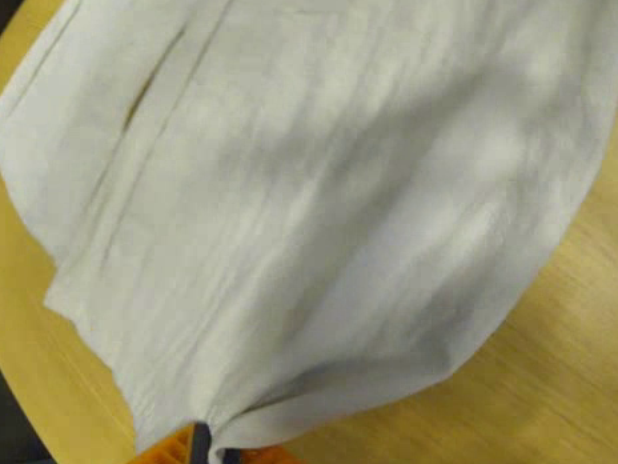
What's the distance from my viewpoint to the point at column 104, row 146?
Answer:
9.8 in
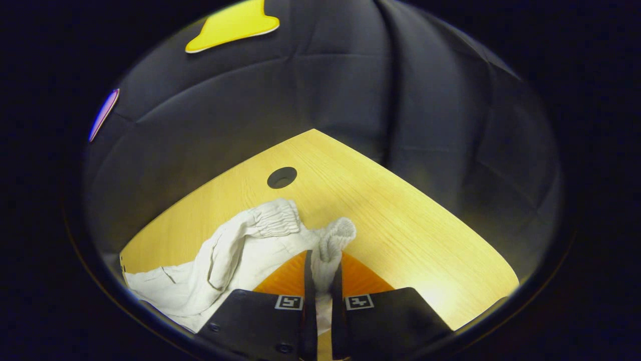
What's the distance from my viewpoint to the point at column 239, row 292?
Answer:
2.4 in
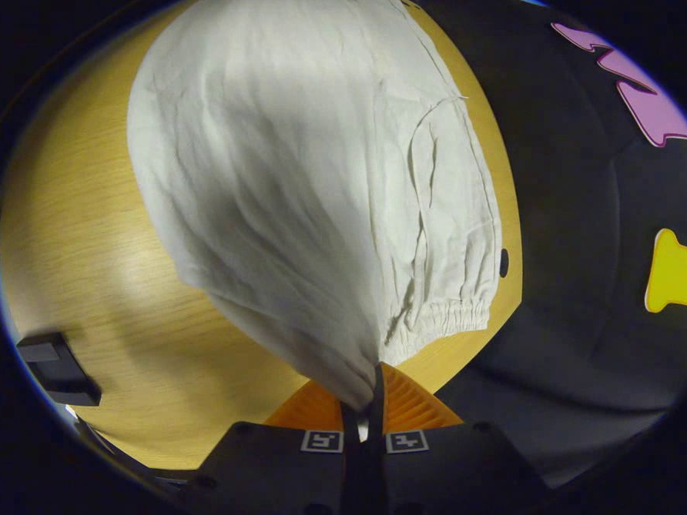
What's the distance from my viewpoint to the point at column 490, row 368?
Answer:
19.0 in
